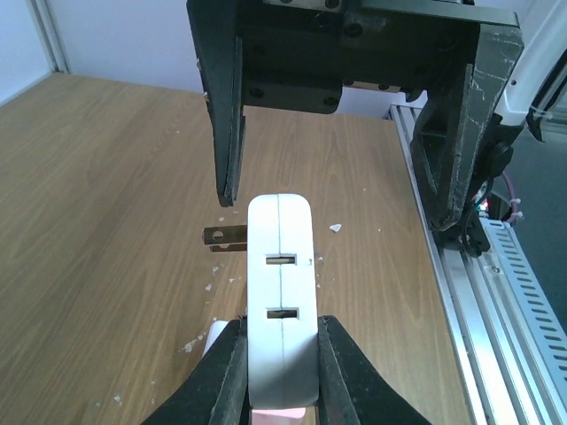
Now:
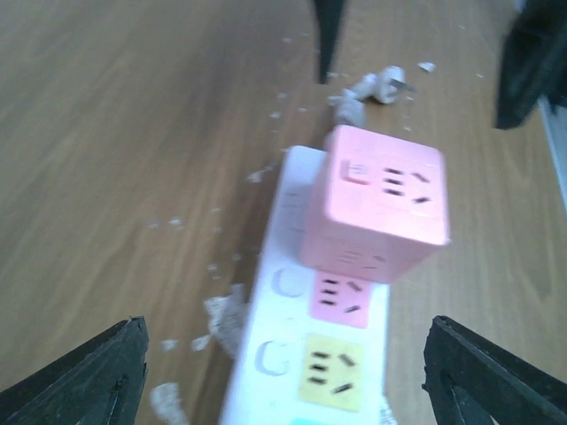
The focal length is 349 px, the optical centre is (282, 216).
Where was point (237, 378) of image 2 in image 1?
out of view
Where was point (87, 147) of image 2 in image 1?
[48, 335]
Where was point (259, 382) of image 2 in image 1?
out of view
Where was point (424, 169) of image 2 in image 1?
hidden
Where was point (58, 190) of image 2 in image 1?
[17, 380]
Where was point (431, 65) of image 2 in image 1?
[339, 226]
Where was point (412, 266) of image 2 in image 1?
out of view
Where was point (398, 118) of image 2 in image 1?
hidden
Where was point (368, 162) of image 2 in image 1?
hidden
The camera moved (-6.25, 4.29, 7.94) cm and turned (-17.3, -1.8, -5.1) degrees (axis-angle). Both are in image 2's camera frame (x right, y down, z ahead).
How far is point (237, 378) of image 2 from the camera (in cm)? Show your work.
Same point in image 1: out of view, so can't triangulate
Estimated depth ≈ 17.2 cm
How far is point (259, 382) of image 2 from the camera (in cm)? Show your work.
Same point in image 1: out of view, so can't triangulate
Estimated depth ≈ 17.2 cm
